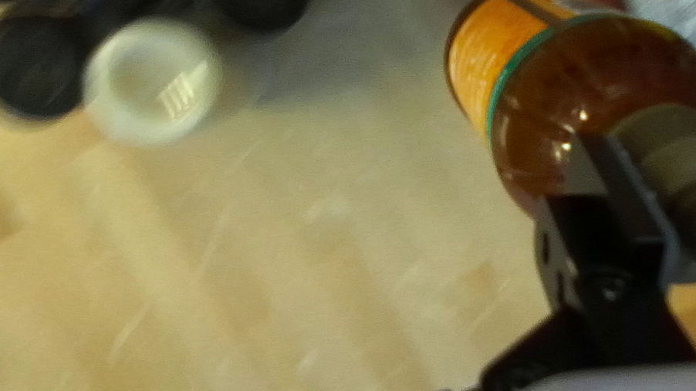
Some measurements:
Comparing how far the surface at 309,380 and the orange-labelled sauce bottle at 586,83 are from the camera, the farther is the surface at 309,380.
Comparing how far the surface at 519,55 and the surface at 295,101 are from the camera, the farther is the surface at 295,101.
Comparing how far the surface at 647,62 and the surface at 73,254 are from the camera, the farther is the surface at 73,254.
